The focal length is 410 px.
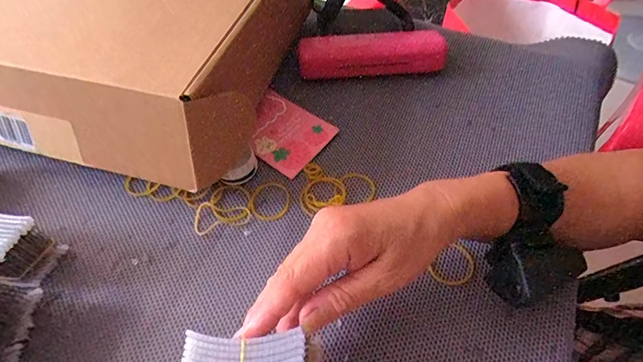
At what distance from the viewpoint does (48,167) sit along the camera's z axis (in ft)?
1.23

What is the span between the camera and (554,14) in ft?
1.83

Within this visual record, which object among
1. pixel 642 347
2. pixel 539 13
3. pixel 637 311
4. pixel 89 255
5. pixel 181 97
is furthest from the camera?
pixel 539 13

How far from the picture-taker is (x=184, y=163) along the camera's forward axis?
1.031 ft

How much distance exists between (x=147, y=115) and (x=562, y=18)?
0.56 m

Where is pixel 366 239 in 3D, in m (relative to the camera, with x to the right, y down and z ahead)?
(0.025, 0.032, 0.227)

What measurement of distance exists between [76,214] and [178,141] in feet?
0.44

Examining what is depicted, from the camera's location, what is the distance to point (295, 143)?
38.5cm

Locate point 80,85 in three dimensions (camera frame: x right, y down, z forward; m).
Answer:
(-0.175, -0.070, 0.300)

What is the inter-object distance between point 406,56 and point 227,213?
0.726 feet

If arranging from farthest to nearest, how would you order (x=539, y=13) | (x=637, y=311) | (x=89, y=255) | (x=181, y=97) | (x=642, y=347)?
(x=539, y=13) → (x=637, y=311) → (x=642, y=347) → (x=89, y=255) → (x=181, y=97)

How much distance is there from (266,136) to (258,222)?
0.296 ft

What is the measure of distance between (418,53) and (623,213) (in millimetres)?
215

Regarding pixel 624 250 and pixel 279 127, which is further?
pixel 279 127

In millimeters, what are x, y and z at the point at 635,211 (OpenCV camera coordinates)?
(224, 22, 295)

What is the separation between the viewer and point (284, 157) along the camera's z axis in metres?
0.38

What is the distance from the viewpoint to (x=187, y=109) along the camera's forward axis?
0.29m

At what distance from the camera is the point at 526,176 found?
0.882 feet

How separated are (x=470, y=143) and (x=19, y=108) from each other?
48.9cm

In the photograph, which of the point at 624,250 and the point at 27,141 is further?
the point at 27,141

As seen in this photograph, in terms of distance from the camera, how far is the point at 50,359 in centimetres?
29.1

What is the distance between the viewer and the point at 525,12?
582 millimetres

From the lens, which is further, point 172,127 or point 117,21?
point 117,21
